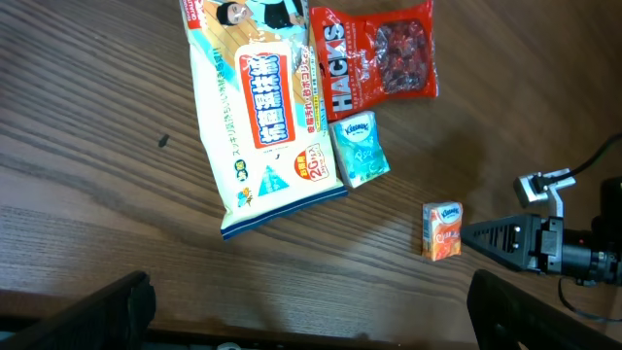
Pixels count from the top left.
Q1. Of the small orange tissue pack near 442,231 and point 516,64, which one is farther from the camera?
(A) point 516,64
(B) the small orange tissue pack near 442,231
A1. A

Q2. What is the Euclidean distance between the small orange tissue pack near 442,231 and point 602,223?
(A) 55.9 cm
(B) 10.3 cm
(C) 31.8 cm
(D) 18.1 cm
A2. D

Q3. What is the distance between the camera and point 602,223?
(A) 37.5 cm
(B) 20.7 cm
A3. A

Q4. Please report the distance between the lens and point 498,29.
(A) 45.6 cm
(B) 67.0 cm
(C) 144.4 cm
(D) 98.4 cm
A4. A

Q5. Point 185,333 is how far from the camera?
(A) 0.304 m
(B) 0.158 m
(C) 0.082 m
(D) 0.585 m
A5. A

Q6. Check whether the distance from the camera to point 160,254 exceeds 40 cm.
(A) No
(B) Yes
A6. A

